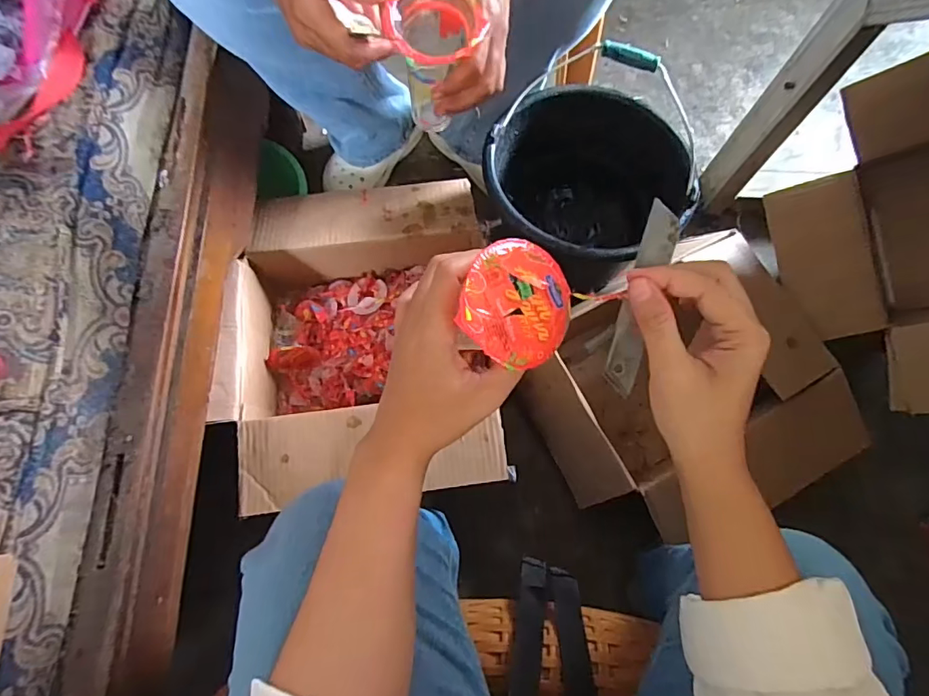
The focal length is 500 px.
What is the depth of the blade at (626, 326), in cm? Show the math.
Opposite edges: (668, 208), (614, 388)
True span ~ 10.2 cm
Span in the image = sqrt((668 - 614)**2 + (388 - 208)**2) = 188 px
Depth = focal length * true span / span in the image = 500 * 10.2 / 188 = 27.1 cm
